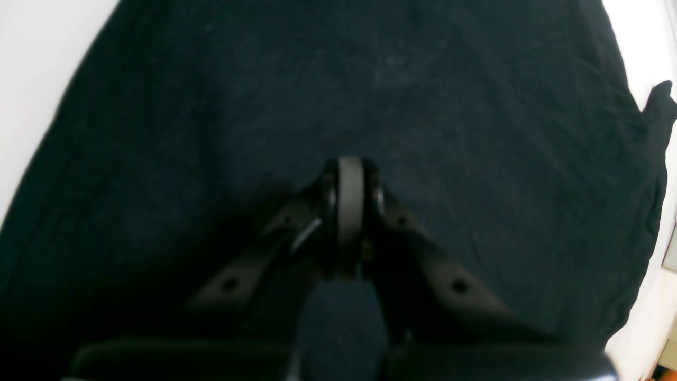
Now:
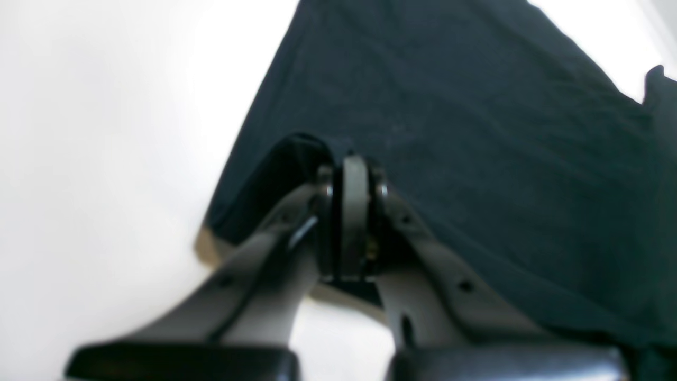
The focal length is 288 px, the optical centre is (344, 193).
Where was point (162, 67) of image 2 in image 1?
out of view
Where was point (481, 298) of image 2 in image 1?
on the gripper
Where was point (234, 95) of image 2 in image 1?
out of view
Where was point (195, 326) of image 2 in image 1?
on the gripper
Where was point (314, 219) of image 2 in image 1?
on the gripper
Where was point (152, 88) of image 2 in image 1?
out of view
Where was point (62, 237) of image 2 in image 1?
out of view
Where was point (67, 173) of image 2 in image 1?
out of view
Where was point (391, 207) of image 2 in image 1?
on the gripper
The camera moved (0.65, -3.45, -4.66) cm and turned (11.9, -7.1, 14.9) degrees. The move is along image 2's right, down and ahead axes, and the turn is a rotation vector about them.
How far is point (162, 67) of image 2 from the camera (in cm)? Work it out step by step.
In image 1: out of view, so can't triangulate
Depth: about 16.8 cm
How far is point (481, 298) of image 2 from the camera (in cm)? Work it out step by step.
In image 1: it moves with the camera, so can't triangulate
Depth: about 6.1 cm
